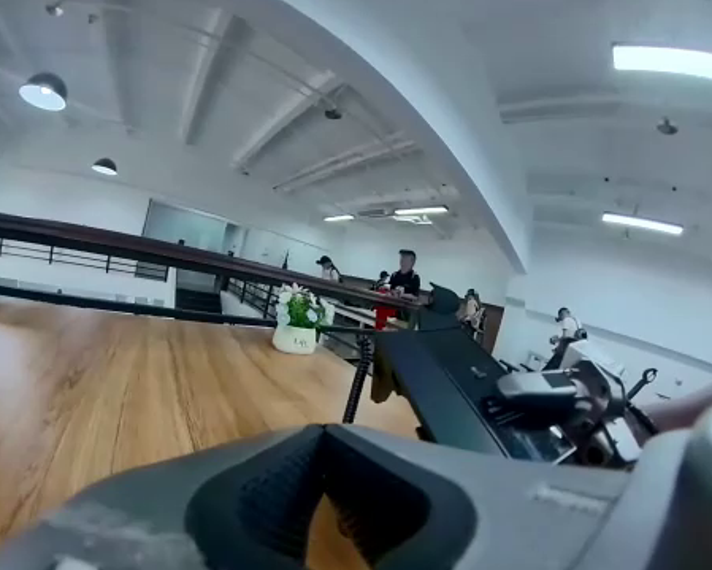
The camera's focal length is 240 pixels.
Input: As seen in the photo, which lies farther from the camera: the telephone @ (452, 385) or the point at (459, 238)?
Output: the point at (459, 238)
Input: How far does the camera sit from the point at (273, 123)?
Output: 354 centimetres
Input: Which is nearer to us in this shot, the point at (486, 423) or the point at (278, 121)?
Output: the point at (486, 423)
